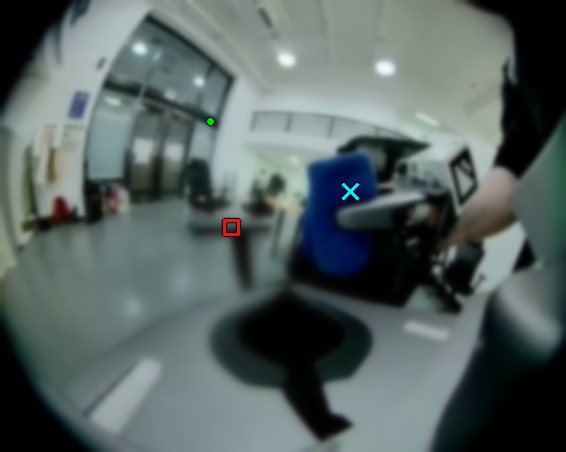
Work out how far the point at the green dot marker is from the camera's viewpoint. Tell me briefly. About 3.26 m from the camera.
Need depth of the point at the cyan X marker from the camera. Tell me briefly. Around 0.13 m.
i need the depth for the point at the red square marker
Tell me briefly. Around 0.37 m.
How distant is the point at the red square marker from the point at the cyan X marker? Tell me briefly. Just about 0.33 m.
